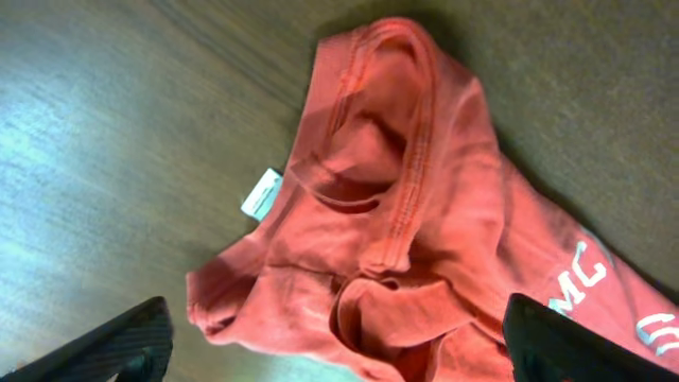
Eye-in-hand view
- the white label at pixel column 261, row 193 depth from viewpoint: 205 millimetres
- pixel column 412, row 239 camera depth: 183 millimetres
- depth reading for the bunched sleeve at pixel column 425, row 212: 189 millimetres
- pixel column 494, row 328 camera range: 223 millimetres
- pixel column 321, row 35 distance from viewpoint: 166 millimetres
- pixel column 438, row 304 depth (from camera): 208 millimetres
